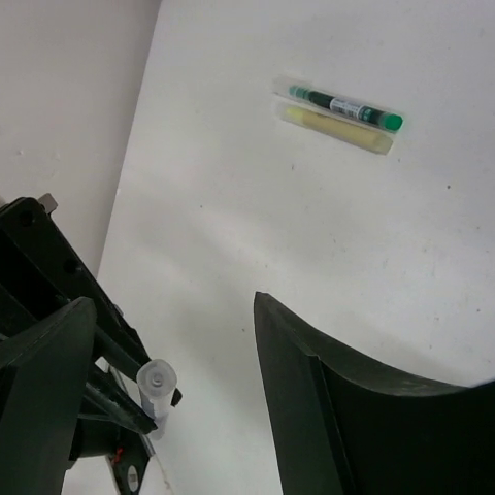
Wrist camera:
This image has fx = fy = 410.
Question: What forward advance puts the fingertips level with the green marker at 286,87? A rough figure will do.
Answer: 25 cm

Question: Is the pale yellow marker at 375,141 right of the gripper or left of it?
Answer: right

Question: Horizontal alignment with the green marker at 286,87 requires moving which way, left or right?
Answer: right

